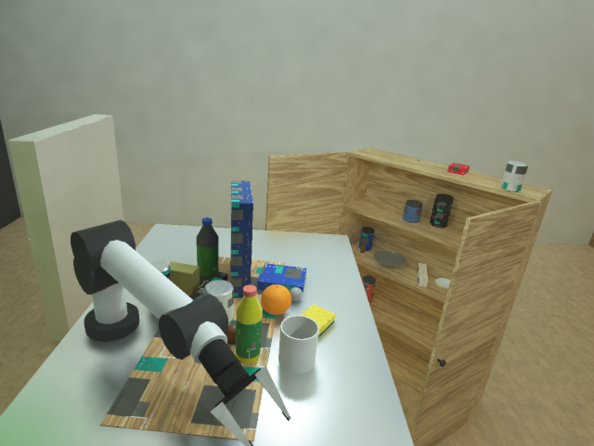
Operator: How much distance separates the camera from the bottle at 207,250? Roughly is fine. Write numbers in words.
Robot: one thousand one hundred eighty-seven millimetres
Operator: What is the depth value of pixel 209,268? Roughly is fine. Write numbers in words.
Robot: one thousand two hundred twelve millimetres
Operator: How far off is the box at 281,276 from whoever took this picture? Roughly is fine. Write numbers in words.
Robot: one thousand two hundred twenty-four millimetres
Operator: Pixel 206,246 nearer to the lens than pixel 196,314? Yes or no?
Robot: no
